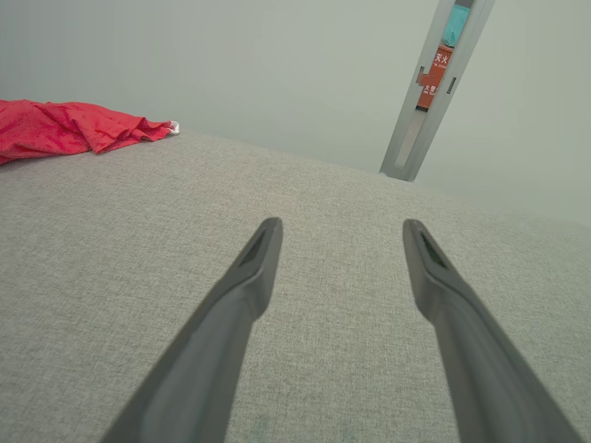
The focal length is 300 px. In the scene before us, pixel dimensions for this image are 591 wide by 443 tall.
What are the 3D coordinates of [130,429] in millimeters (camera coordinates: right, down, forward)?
(-27, 35, 53)

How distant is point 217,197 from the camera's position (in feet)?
1.018

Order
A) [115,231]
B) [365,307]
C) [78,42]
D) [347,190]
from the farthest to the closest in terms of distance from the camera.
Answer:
[78,42]
[347,190]
[115,231]
[365,307]

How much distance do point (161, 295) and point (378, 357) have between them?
153 millimetres

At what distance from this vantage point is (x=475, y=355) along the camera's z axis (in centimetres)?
5.7

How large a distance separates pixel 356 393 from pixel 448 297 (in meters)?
0.141

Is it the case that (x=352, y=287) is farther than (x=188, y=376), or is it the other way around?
(x=352, y=287)

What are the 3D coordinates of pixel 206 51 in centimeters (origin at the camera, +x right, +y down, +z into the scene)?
(-18.4, -35.5, 63.2)

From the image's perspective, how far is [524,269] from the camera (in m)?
0.294

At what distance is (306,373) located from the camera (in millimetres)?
187

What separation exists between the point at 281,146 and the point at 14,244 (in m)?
0.567

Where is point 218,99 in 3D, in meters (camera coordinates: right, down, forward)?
(-0.172, -0.274, 0.688)

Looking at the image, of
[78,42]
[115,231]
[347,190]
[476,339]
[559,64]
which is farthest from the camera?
[78,42]

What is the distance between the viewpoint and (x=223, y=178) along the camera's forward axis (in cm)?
34.2

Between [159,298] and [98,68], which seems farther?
[98,68]

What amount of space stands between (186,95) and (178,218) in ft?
1.702

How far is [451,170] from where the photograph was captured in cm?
71.4

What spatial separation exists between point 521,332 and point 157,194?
0.346 metres

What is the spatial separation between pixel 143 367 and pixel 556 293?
0.364 metres

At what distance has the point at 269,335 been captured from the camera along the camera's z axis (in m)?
0.203

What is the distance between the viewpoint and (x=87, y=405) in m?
0.165

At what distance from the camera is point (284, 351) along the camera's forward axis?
0.642ft

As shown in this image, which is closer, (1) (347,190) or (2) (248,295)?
(2) (248,295)
